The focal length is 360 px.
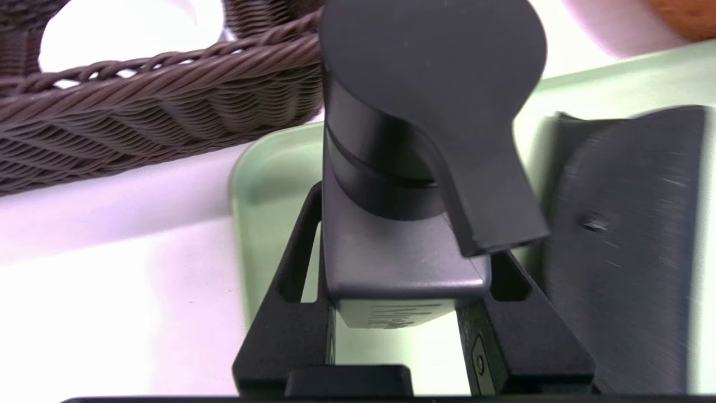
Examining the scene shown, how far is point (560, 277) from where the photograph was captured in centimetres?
16.1

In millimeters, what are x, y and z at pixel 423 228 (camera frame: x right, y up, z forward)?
(16, -6, 86)

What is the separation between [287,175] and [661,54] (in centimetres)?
26.7

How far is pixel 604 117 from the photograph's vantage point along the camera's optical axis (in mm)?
233

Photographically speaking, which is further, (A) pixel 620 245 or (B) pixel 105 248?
(B) pixel 105 248

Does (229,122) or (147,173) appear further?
(147,173)

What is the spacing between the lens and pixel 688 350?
140 millimetres

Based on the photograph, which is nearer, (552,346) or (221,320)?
(552,346)

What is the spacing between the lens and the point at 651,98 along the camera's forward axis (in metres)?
0.238

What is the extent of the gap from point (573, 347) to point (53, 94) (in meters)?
0.176

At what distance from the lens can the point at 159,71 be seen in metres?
0.129

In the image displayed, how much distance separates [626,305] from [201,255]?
20.9cm

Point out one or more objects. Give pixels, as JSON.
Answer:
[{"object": "dark bottle", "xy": [402, 167]}]

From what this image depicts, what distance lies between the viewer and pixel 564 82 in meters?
0.242

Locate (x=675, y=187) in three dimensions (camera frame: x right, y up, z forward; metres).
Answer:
(0.149, 0.008, 0.167)

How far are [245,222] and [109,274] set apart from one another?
81mm

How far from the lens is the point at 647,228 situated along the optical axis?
0.526 ft

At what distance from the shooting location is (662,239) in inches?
6.18
